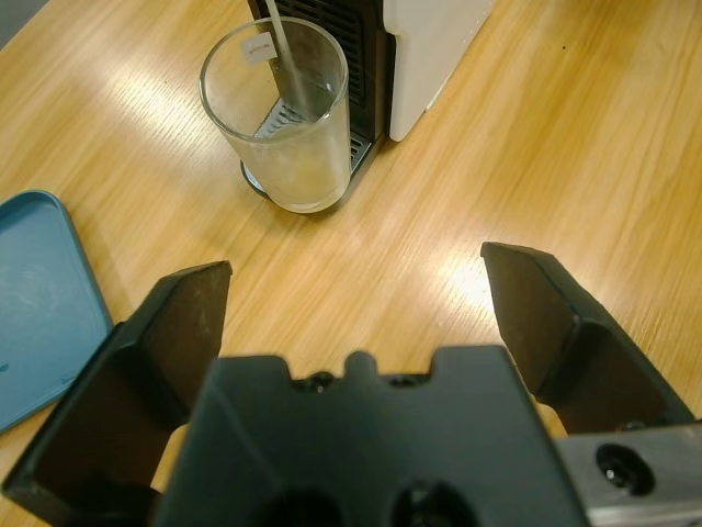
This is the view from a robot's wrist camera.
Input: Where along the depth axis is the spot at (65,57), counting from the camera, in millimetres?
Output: About 304mm.
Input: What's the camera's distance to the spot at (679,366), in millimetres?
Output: Around 221mm.
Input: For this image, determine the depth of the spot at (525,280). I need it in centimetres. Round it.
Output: 9cm or so.
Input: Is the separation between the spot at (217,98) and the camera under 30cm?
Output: Yes.
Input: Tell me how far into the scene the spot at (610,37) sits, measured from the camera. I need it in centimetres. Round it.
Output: It's about 29cm away.
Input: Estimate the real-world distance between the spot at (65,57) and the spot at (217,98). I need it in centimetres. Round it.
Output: Roughly 28cm.
